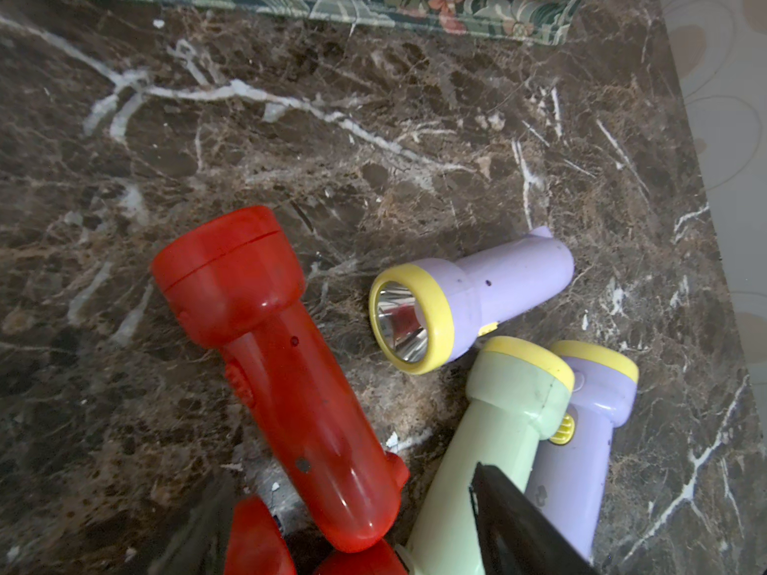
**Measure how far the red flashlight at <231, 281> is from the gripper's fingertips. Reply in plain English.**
From the fingertips, the distance to the red flashlight at <231, 281> comes to 6.7 centimetres.

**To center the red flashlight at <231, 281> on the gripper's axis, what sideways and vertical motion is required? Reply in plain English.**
In the gripper's frame, pointing the fingers straight at the red flashlight at <231, 281> calls for a shift of 3.7 centimetres left and 4.5 centimetres up.

